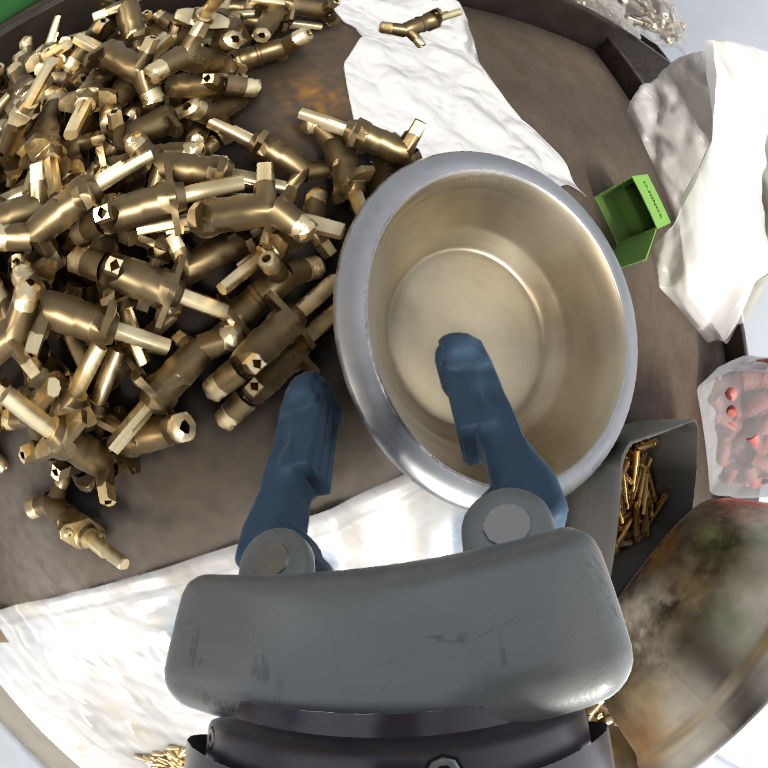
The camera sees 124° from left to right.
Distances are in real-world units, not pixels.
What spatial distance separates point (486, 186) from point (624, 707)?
26.3 centimetres

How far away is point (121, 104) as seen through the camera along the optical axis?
9.0 cm

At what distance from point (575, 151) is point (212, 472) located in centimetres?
32.1

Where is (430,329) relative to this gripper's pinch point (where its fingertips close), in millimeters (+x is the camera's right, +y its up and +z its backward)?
(21, 24, -40)

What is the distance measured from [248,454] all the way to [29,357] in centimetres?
9.8

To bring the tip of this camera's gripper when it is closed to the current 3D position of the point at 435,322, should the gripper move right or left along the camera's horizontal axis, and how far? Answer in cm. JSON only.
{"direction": "right", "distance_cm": 2.3}

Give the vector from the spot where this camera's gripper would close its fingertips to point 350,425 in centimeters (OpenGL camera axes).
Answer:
(-1.5, -1.9, -3.2)

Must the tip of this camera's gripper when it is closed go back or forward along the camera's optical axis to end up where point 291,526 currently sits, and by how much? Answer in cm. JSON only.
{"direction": "back", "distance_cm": 4.3}

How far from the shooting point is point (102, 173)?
3.18 inches

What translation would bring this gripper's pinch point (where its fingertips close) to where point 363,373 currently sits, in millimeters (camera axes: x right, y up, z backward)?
(-7, 2, 15)

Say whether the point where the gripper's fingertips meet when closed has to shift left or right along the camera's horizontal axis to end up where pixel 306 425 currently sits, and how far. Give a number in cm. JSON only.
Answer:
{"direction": "left", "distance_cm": 2.4}

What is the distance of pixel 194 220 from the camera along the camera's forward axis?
0.097 m

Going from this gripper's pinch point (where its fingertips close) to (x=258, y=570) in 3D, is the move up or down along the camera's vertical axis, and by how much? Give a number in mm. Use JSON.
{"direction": "down", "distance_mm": 41}

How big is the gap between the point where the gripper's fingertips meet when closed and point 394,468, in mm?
55

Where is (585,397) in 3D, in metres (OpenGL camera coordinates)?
(0.101, -0.007, -0.158)

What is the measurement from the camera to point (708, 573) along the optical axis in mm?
96

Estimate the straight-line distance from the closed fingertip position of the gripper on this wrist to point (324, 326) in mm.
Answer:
41

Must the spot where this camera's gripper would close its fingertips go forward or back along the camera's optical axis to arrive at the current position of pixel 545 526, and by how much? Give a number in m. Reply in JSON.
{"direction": "back", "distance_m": 0.066}

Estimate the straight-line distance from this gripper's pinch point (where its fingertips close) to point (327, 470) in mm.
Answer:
38

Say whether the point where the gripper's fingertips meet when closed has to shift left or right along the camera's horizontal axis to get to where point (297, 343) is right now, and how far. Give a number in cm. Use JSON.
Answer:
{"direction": "left", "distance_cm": 3.4}
